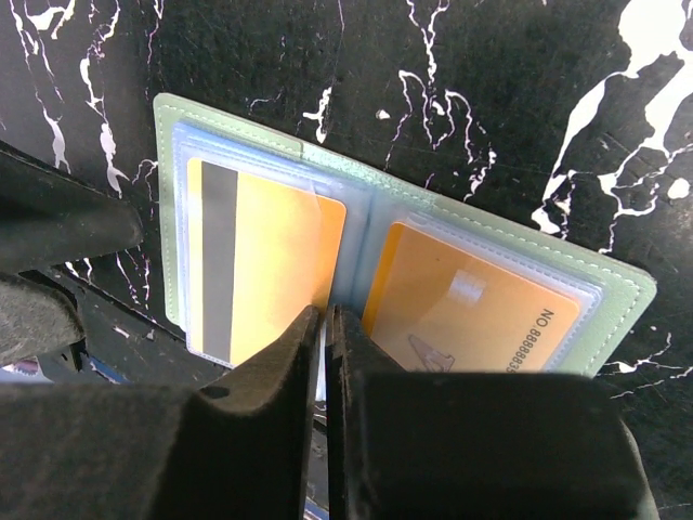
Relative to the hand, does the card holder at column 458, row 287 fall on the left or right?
right
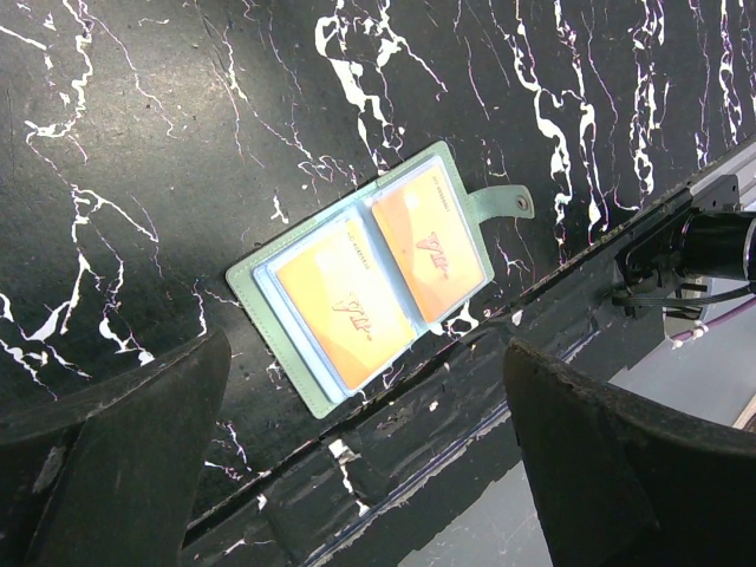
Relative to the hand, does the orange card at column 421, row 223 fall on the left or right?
right
